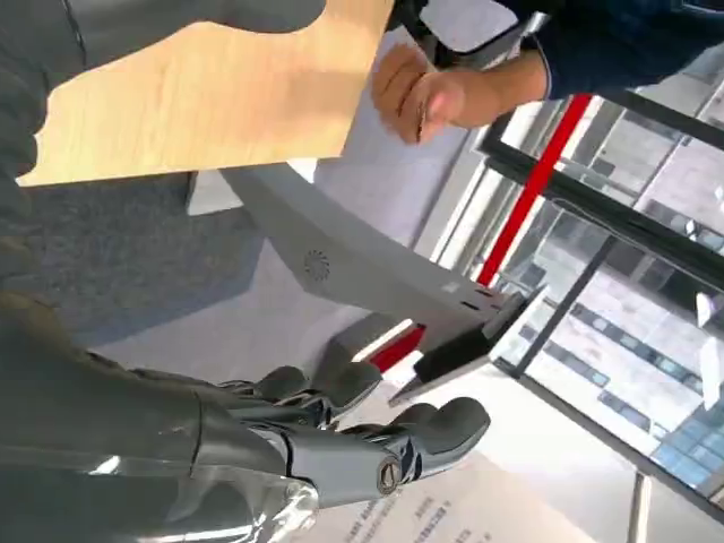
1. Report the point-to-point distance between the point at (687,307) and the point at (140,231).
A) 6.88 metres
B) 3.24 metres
B
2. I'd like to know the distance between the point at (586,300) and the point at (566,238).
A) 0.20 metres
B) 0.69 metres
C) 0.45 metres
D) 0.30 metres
C
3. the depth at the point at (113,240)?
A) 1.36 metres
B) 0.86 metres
A
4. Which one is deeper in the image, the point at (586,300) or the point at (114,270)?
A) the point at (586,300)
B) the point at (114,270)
A
